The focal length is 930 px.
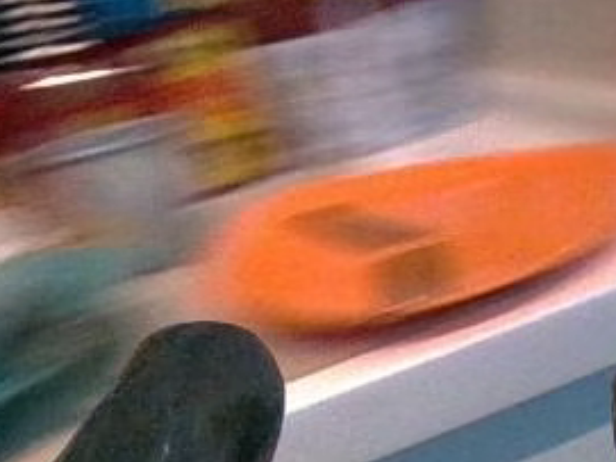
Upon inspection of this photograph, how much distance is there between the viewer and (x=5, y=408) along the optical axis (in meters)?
0.367

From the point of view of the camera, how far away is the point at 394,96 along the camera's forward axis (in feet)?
2.210

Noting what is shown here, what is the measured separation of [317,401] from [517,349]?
8.0 cm

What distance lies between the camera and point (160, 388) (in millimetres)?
82

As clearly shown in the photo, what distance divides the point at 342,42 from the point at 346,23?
0.042 feet

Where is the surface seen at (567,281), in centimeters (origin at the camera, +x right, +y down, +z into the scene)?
(10.7, 2.1, 37.5)

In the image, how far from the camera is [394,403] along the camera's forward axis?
0.338m

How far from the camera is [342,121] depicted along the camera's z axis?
0.670 m

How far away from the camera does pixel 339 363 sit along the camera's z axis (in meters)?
0.357

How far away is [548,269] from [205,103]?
345mm

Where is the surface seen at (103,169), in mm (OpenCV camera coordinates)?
(-111, -33, 518)

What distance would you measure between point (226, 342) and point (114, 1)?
79.1 cm

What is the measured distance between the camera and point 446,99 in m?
0.686

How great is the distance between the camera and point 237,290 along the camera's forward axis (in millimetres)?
455

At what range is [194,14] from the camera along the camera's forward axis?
2.215 feet

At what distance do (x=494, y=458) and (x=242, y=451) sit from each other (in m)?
0.300

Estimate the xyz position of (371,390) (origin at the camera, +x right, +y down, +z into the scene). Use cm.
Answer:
(2.3, 5.8, 33.6)
